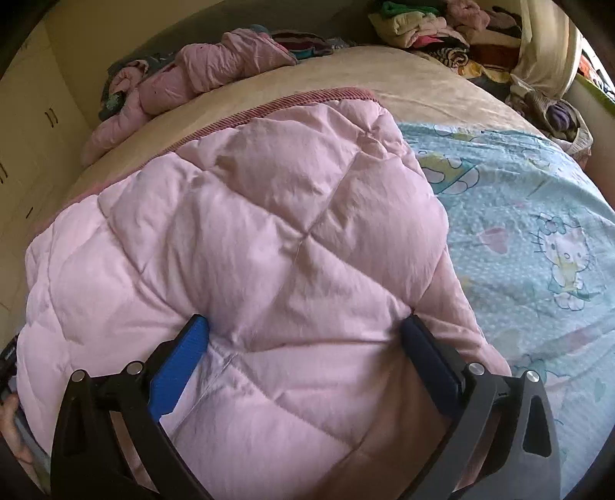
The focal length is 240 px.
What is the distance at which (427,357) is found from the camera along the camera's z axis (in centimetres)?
7.7

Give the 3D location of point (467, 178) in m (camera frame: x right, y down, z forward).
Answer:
(0.166, -0.077, 0.194)

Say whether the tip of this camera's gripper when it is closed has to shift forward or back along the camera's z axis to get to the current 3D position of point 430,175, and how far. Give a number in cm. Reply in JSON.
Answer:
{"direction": "forward", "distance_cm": 7.9}

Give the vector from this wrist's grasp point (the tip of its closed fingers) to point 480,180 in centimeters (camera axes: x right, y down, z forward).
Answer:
(18.0, -11.1, 5.9)

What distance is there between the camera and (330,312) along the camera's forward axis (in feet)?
0.323

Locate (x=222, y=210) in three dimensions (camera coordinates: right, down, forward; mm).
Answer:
(-43, -22, 116)

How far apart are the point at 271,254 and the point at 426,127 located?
298 millimetres

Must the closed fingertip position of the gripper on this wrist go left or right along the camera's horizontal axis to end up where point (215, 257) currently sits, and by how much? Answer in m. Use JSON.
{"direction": "left", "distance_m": 0.045}

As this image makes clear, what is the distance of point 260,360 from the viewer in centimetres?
9.8

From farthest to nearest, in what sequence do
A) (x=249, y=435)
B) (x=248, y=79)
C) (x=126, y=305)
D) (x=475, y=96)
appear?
(x=248, y=79), (x=475, y=96), (x=126, y=305), (x=249, y=435)

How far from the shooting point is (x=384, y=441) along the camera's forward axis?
76mm

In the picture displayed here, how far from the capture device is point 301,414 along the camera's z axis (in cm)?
8.5

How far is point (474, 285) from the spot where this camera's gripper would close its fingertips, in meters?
0.123

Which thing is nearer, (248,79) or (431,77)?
(431,77)

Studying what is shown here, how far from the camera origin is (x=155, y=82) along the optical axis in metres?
0.771

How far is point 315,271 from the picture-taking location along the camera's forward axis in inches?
4.07

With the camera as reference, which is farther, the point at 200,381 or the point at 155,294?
the point at 155,294

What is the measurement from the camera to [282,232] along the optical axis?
112mm

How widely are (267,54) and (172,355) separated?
3.524 feet

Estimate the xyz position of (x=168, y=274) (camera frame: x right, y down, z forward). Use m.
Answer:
(-0.077, 0.012, 0.116)

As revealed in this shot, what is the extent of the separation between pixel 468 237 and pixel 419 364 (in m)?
0.134

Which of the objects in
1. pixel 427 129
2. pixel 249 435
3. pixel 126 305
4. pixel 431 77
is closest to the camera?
pixel 249 435

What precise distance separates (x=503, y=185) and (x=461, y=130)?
0.136m

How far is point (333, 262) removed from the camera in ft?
0.341

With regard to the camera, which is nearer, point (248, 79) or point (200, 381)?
point (200, 381)

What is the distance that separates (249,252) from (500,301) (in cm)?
17.1
